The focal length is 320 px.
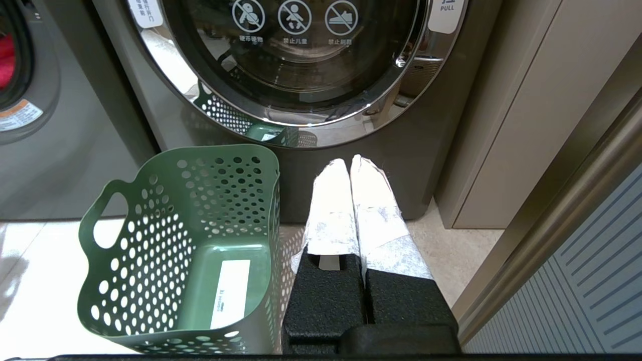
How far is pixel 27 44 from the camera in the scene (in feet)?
1.980

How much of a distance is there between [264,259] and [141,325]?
0.312m

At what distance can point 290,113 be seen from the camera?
2.068ft

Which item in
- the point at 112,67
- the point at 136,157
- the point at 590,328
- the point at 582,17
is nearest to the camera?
the point at 590,328

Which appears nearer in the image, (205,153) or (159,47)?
(159,47)

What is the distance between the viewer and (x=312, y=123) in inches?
24.86

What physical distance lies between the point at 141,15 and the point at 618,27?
0.743 m

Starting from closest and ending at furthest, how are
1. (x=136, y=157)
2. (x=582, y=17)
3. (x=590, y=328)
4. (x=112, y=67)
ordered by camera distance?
(x=590, y=328), (x=582, y=17), (x=112, y=67), (x=136, y=157)

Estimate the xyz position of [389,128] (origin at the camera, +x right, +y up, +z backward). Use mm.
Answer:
(137, 103, -671)

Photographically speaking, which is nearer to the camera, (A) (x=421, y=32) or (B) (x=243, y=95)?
(A) (x=421, y=32)

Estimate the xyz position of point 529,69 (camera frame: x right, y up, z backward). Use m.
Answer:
(0.357, 0.188, -0.558)

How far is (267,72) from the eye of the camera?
582 mm

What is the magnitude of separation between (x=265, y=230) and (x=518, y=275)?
0.584 meters

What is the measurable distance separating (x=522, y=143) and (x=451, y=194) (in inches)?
8.71

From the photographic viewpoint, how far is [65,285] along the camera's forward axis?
0.777 metres

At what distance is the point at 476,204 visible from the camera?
0.816 m

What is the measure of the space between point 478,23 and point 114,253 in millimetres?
707

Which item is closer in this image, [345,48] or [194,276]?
[345,48]

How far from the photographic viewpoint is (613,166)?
0.275 metres

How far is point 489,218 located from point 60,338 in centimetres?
104.5

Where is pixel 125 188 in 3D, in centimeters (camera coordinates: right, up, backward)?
(-34.4, -1.7, -56.4)

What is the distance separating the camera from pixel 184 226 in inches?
30.02

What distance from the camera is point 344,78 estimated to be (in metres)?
0.588
